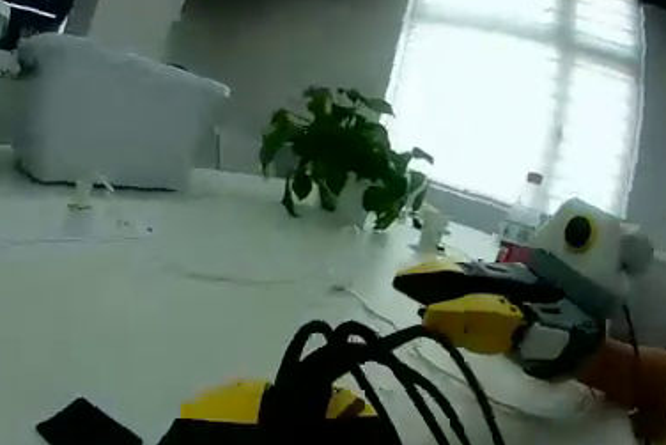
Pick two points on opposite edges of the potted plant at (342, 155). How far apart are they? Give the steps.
True size ~ 36.7 cm
Opposite edges: (263, 142), (410, 166)
Size in the image = sqrt((410 - 263)**2 + (166 - 142)**2) = 149 px
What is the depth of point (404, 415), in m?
0.21
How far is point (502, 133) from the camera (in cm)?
206.7
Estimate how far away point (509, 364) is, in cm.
30.9
